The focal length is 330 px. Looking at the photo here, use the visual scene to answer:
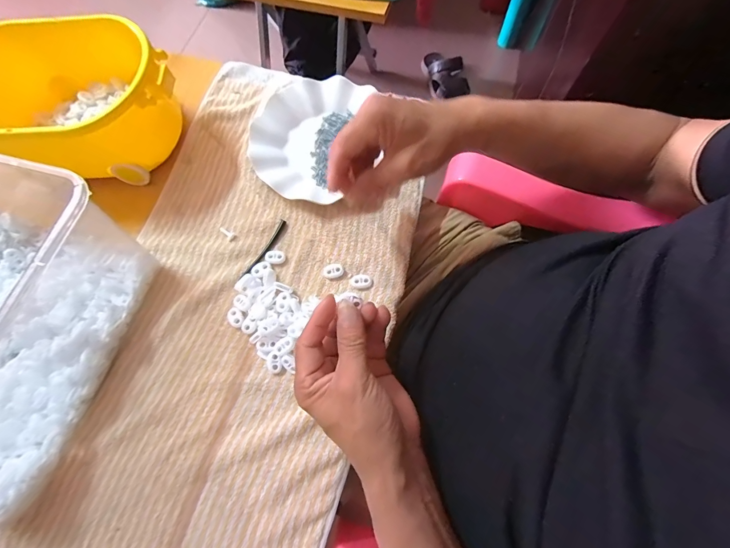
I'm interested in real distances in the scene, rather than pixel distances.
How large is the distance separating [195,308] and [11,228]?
0.717 ft

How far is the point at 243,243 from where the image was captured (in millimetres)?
392

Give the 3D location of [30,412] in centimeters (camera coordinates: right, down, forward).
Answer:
(-31.5, 13.1, 31.6)

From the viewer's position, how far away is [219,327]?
1.184 ft

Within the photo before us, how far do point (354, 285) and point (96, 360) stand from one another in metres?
0.26

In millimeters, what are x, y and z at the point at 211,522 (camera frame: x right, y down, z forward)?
(-140, 226, 303)

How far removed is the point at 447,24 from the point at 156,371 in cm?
153.9

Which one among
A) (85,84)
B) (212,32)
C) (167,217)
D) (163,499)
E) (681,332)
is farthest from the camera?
(212,32)

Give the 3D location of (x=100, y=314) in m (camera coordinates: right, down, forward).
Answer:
(-0.265, 0.040, 0.336)

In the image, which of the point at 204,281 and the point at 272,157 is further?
the point at 272,157

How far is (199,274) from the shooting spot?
0.38 metres

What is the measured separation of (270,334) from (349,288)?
0.09m

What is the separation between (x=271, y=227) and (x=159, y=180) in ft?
0.59

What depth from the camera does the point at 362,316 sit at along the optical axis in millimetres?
258

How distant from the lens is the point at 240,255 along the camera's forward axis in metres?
0.39

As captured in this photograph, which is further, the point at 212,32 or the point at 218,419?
the point at 212,32

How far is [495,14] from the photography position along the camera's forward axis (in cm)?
127.8

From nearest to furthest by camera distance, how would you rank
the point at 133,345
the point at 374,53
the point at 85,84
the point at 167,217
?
the point at 133,345, the point at 167,217, the point at 85,84, the point at 374,53

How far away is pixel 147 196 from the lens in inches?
17.04

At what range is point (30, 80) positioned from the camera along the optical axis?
0.43 meters

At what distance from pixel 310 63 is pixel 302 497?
40.69 inches

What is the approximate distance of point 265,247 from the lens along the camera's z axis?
388mm

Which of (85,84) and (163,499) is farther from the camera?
(85,84)
